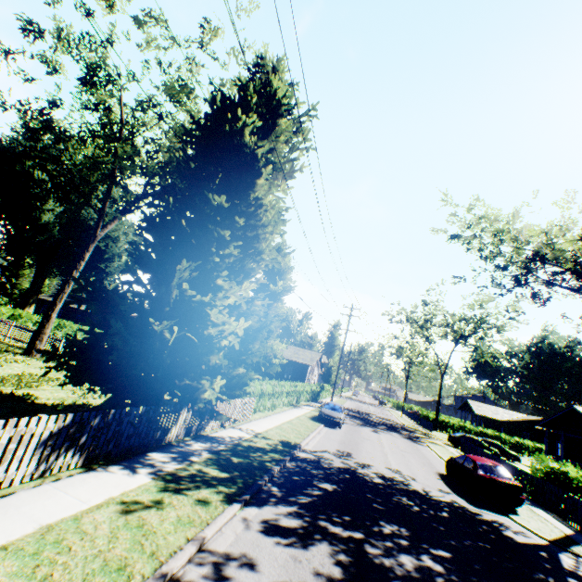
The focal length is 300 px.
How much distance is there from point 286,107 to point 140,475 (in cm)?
1302

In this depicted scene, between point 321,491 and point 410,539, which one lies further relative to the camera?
point 321,491

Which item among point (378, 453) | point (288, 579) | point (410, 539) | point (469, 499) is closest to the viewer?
point (288, 579)

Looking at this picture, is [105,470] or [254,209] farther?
[254,209]

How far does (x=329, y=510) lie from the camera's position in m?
8.30

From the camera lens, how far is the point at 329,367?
180ft

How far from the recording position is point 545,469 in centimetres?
1677

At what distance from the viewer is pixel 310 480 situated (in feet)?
33.5

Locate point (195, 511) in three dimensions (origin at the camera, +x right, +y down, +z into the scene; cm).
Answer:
(-202, 463, 624)

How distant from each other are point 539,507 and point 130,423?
19.8m

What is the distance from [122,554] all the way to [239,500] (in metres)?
3.15

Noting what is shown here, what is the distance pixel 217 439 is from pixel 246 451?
4.32ft

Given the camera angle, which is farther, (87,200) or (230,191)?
(87,200)

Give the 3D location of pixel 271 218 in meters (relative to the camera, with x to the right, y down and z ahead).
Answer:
(-0.74, -2.70, 10.95)

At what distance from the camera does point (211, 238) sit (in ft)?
33.0

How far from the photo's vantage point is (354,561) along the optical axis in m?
6.21

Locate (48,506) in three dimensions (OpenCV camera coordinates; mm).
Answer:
(-4225, 3749, 5159)

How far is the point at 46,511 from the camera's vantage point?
5.03m

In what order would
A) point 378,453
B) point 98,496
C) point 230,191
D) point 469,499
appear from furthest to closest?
point 378,453, point 469,499, point 230,191, point 98,496

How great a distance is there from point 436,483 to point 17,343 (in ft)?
92.8

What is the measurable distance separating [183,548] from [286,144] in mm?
14909

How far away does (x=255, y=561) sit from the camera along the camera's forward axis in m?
5.39

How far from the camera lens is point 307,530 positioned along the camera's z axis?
22.7ft
